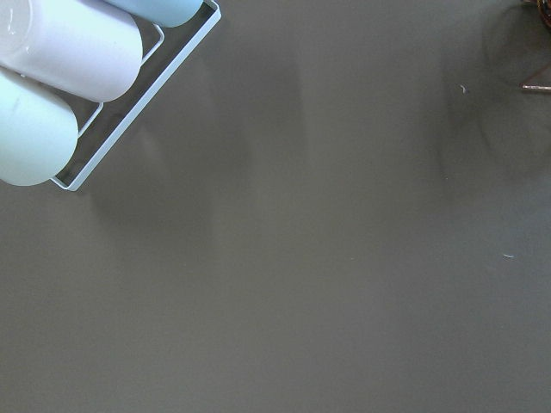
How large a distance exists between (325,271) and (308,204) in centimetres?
6.5

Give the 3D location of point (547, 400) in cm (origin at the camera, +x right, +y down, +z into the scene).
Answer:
(24.8, 17.5, 36.2)

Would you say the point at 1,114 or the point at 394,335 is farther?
the point at 394,335

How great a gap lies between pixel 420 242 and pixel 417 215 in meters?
0.03

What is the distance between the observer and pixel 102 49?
0.892 feet

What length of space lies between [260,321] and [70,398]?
0.19 meters

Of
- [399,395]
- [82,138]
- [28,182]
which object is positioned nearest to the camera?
[28,182]

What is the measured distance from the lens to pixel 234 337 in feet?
1.22

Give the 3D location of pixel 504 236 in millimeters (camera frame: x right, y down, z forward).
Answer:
(215, 26, 376)

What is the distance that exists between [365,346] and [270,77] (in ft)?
0.89

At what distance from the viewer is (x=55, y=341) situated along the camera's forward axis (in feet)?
1.23

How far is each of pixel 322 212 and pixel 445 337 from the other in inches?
6.36

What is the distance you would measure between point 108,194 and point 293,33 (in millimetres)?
240

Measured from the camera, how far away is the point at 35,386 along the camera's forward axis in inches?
14.59

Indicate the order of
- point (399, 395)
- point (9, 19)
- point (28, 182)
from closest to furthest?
1. point (9, 19)
2. point (28, 182)
3. point (399, 395)

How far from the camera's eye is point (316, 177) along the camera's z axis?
1.260 feet

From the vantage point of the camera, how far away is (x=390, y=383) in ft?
1.20

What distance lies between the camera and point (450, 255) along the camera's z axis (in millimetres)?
375

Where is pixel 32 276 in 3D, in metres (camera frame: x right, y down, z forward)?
(-0.232, 0.065, 0.380)

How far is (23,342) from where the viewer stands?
1.228 feet

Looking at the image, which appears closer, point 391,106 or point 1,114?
point 1,114

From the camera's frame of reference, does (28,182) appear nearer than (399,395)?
Yes

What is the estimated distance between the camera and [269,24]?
1.307 ft
